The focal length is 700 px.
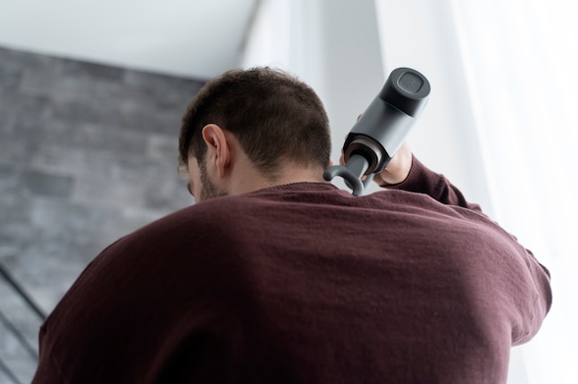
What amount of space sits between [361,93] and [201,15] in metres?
2.53

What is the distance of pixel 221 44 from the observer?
175 inches

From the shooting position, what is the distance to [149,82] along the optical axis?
4.75 meters

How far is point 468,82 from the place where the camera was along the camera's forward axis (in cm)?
163

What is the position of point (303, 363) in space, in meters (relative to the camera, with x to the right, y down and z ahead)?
(0.01, 0.17, 0.70)

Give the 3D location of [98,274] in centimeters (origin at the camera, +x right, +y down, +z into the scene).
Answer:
(-21, 9, 78)

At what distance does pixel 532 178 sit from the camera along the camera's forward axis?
1341 mm

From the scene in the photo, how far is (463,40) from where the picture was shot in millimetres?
1654

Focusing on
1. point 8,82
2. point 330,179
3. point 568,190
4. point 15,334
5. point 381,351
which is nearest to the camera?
point 381,351

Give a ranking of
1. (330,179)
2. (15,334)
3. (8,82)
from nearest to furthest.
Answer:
(330,179) → (15,334) → (8,82)

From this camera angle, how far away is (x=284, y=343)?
0.70 meters

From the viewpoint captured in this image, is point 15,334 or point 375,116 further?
point 15,334

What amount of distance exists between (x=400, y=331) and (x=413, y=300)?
0.04m

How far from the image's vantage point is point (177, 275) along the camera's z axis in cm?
75

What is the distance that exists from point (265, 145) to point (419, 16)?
95 centimetres

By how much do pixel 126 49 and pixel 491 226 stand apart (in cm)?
386

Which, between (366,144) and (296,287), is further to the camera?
(366,144)

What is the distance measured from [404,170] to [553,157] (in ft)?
0.97

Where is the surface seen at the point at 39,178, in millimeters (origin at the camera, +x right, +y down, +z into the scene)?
(-1520, -84, 4276)

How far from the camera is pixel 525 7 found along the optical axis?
1409 mm

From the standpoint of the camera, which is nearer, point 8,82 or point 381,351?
point 381,351

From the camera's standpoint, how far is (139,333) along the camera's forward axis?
738 mm

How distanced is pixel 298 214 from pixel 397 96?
34 cm
